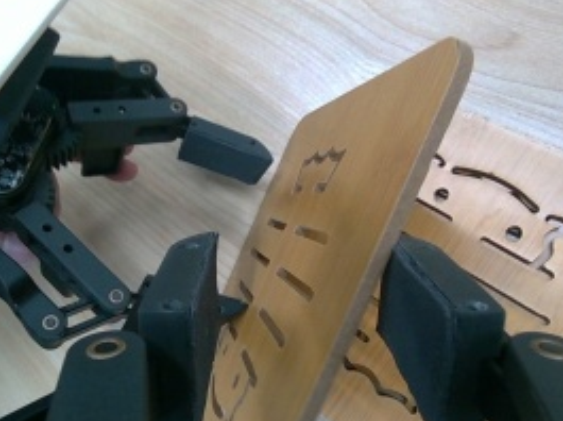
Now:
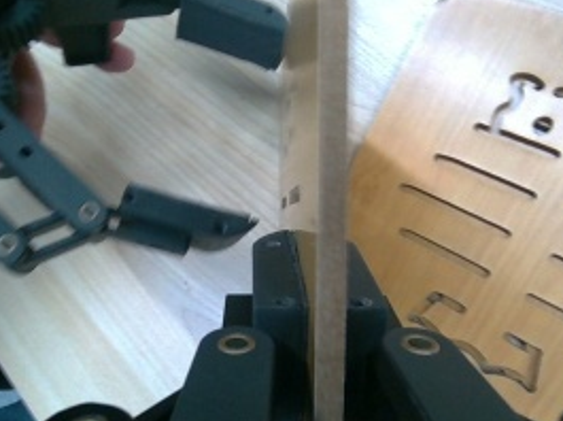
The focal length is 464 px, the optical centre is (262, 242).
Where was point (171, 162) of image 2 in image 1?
[144, 235]
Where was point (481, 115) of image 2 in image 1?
hidden
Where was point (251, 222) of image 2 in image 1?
moved
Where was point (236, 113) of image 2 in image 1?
[202, 191]
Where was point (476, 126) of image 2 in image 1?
hidden
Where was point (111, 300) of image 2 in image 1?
hidden
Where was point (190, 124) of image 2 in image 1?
[161, 201]
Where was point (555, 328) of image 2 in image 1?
hidden
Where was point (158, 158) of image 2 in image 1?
[133, 231]
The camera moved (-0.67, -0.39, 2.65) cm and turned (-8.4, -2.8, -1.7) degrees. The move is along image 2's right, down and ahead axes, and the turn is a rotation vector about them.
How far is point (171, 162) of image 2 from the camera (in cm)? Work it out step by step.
In image 1: (144, 235)
Lens distortion: small
Corrected for the turn = (144, 235) rotated by (8.4, 2.8, 1.7) degrees = (168, 164)
Parallax in x = 168 - 171 = -3 px, too small to triangulate
Depth ~ 23.5 cm
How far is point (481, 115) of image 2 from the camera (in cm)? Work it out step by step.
In image 1: hidden, so can't triangulate
Depth ~ 16.1 cm
